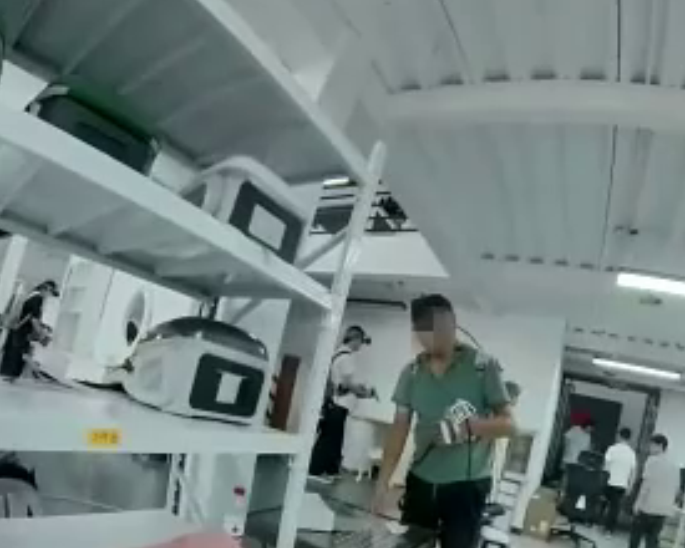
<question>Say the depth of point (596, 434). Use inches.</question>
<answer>151.8 in</answer>
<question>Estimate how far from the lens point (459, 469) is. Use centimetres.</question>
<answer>136.6 cm</answer>
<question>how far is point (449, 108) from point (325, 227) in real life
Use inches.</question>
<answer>130.1 in</answer>
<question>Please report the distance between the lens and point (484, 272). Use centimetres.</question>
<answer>374.8 cm</answer>
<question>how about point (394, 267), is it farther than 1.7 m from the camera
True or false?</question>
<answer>true</answer>
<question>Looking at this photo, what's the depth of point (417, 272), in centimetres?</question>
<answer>396.3 cm</answer>
